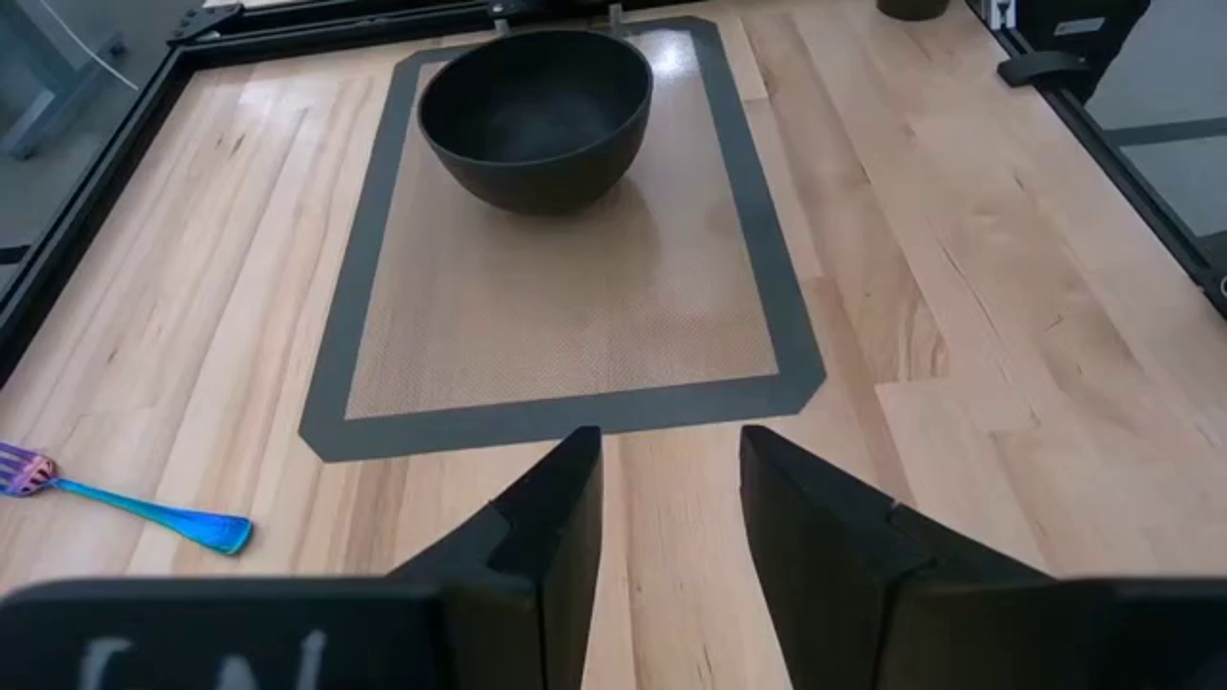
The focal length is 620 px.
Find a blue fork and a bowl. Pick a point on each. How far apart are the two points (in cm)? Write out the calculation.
Blue fork: at (125, 503), depth ≈ 32.8 cm
Bowl: at (537, 115), depth ≈ 45.3 cm
Offset in the image plane ≈ 32.5 cm
Depth offset = 45.3 − 32.8 = 12.5 cm
Distance = √(offset in the image plane² + depth offset²) = √(32.5² + 12.5²) = 34.8 cm
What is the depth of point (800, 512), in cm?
7.8
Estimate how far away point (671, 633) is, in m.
0.271
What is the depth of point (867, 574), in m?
0.062
